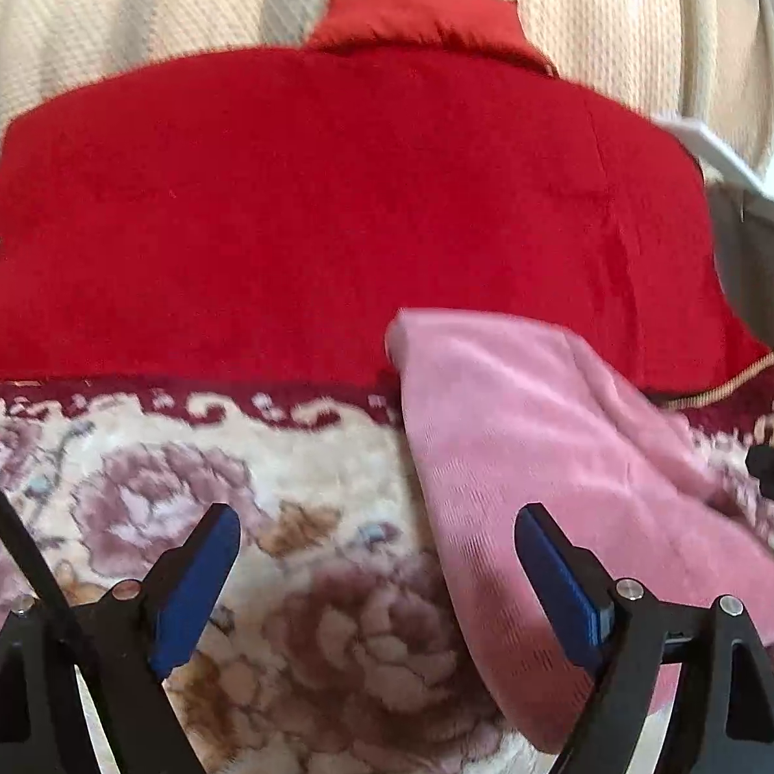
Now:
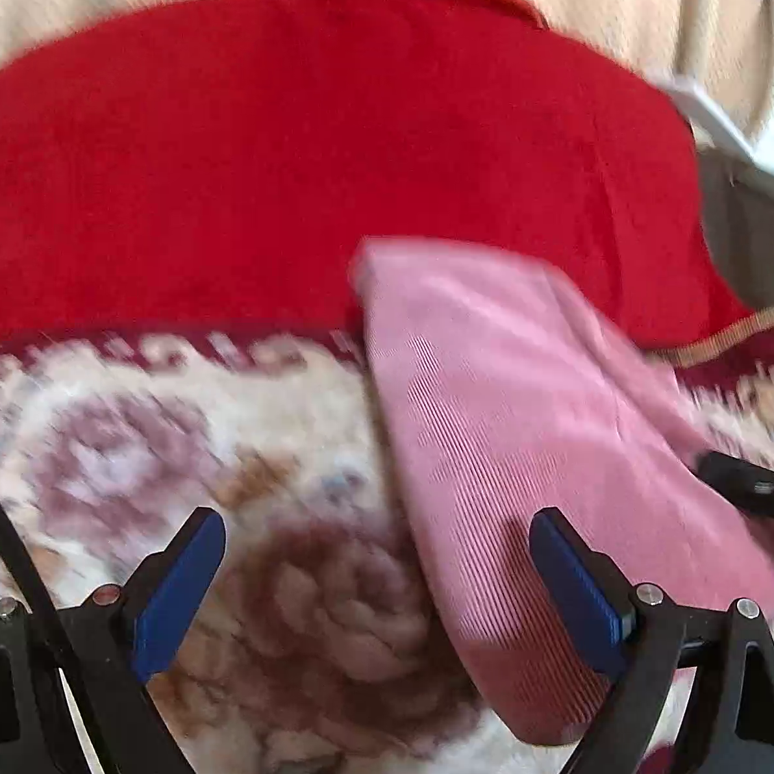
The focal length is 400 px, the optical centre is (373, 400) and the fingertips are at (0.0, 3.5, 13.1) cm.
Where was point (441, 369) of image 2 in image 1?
[467, 426]
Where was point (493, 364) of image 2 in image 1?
[515, 422]
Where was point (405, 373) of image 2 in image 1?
[434, 429]
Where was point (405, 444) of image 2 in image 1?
[434, 494]
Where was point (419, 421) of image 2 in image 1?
[447, 472]
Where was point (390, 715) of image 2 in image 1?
[421, 739]
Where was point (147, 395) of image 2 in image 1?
[190, 446]
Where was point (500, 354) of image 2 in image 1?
[522, 413]
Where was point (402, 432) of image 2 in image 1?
[432, 483]
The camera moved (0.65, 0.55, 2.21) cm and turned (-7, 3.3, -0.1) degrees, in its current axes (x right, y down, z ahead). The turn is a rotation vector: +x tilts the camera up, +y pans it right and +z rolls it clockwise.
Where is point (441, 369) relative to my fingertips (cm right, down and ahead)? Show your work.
Match in image 1: (467, 426)
Lens distortion: too large to triangulate
Depth ≈ 20.0 cm
Right of the camera = (x − centre x) × depth ÷ focal length = (441 − 373) × 20.0 ÷ 400 = 3.4 cm
Down from the camera = (y − centre y) × depth ÷ focal length = (369 − 400) × 20.0 ÷ 400 = -1.6 cm
Offset = (right, down, depth) − fingertips = (3.4, -1.6, 20.0) − (0.0, 3.5, 13.1) = (3.4, -5.1, 6.9) cm
Between the fingers? no
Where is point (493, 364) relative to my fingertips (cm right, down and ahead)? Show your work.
Match in image 1: (515, 422)
Lens distortion: too large to triangulate
Depth ≈ 19.6 cm
Right of the camera = (x − centre x) × depth ÷ focal length = (493 − 373) × 19.6 ÷ 400 = 5.9 cm
Down from the camera = (y − centre y) × depth ÷ focal length = (364 − 400) × 19.6 ÷ 400 = -1.8 cm
Offset = (right, down, depth) − fingertips = (5.9, -1.8, 19.6) − (0.0, 3.5, 13.1) = (5.9, -5.3, 6.5) cm
Between the fingers? no
